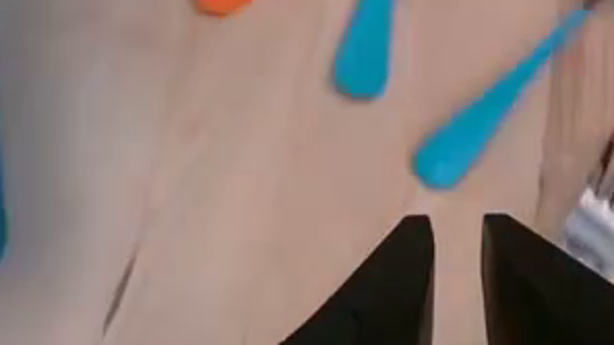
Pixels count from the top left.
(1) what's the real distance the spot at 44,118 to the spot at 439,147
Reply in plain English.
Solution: They're about 13.9 centimetres apart.
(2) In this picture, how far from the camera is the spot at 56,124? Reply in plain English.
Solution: Approximately 24.2 centimetres.
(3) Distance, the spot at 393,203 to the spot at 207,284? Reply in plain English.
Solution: Approximately 7.0 centimetres.
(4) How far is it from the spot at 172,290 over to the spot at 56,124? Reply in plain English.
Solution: About 7.0 centimetres apart.
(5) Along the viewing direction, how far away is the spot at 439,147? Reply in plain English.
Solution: Maybe 24.4 centimetres.
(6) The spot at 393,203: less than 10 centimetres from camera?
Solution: No.
